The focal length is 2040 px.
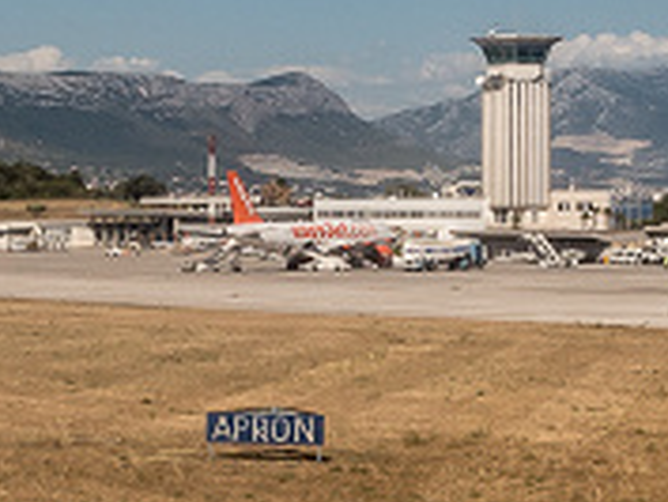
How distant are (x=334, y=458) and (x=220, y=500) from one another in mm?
6288

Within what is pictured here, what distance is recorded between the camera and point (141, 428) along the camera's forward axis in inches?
1944

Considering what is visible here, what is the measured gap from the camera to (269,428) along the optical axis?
43.9 m

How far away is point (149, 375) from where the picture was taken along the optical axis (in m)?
62.6

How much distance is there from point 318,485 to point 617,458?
781 cm

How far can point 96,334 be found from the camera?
7840cm

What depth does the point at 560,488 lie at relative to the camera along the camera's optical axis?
134ft

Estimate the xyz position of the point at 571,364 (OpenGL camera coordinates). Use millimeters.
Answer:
(7650, -3694, -67565)

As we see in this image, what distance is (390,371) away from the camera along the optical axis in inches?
2545

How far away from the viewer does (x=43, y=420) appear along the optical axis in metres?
50.7

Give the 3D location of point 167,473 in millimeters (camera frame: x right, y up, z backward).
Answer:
(-3410, -4575, -41783)

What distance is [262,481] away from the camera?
4109cm

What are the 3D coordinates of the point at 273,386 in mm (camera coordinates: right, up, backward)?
(-1785, -3982, -59983)

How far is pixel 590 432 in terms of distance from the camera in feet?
163
